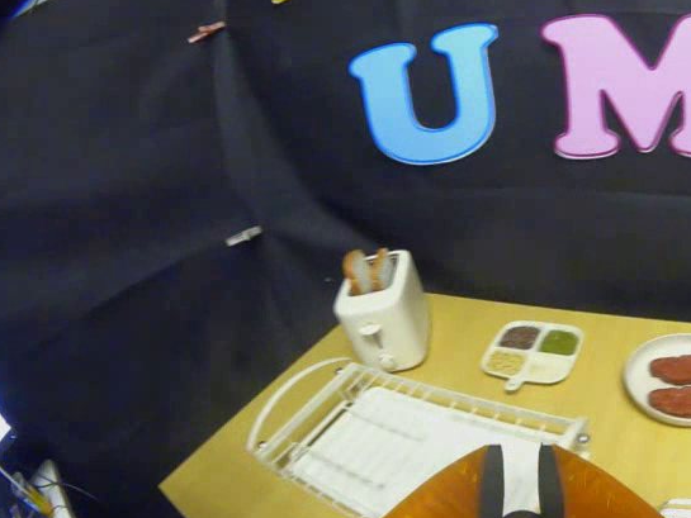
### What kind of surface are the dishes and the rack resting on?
A light wood-coloured tabletop

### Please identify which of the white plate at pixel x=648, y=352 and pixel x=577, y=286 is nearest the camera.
white plate at pixel x=648, y=352

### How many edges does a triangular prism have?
Nine edges

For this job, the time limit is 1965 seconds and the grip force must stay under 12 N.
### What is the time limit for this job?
1965 seconds

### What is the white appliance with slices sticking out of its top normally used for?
Toasting bread

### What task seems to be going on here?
A robot gripper seems to be handling items in a pretend kitchen or food-preparation setup.

